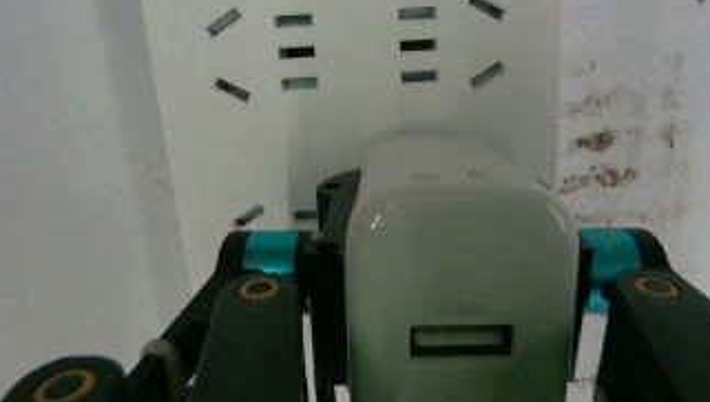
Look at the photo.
Straight-line distance, the spot at pixel x=545, y=102 to the white USB charger at x=456, y=292: 5.9 centimetres.
The spot at pixel x=642, y=332 and the spot at pixel x=277, y=23 differ in depth, and the closer of them is the spot at pixel x=642, y=332.
Along the camera's viewing axis, the white USB charger at x=456, y=292 is 6.1 centimetres out.
In this image, the depth of the spot at pixel x=545, y=102 is roughly 10.1 centimetres.
Out of the spot at pixel x=58, y=219 and the spot at pixel x=324, y=272, the one further from the camera is the spot at pixel x=58, y=219.
